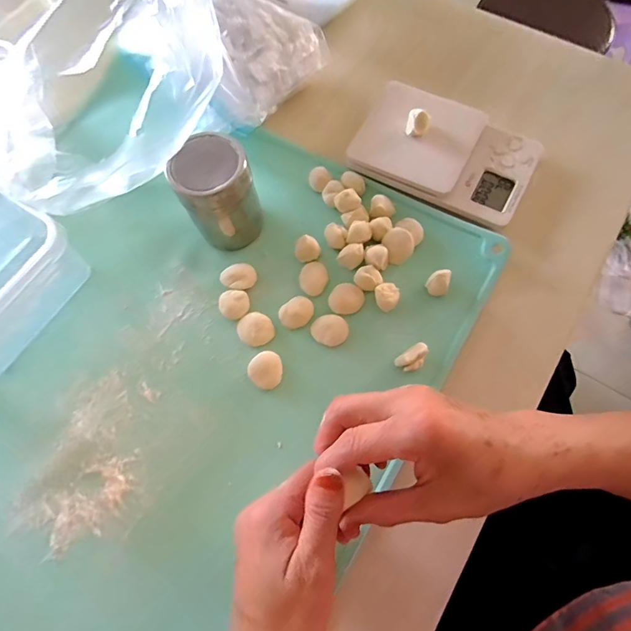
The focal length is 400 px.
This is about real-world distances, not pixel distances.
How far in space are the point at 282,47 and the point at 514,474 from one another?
0.456 metres

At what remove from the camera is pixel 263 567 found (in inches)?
8.57

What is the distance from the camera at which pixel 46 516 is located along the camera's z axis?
33.4cm

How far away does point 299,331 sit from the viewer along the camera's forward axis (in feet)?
1.227

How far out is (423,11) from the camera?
0.549m

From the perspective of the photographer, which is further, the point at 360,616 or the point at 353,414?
the point at 360,616

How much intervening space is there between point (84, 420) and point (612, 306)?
4.730 feet

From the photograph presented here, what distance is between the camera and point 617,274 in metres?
1.236

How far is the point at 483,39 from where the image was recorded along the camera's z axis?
21.05 inches

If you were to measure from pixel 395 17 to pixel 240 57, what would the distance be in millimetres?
275

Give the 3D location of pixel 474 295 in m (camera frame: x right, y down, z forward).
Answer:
(0.150, -0.018, 0.372)

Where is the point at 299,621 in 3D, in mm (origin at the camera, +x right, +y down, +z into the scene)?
(-8, 162, 206)

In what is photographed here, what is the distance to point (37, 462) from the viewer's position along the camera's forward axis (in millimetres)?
350

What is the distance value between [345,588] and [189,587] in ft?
0.397

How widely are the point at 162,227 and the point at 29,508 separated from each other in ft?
0.926

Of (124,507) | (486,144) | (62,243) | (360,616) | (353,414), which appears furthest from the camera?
(486,144)

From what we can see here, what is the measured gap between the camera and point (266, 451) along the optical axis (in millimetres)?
344

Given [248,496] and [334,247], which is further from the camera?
[334,247]

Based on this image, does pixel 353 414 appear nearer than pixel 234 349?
Yes

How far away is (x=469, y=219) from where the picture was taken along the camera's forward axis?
400 mm

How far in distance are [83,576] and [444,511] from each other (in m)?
0.287

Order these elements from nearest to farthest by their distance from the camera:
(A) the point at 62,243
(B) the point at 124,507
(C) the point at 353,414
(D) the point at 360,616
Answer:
(C) the point at 353,414 → (D) the point at 360,616 → (B) the point at 124,507 → (A) the point at 62,243

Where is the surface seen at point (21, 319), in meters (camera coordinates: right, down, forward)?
(-0.261, 0.004, 0.366)
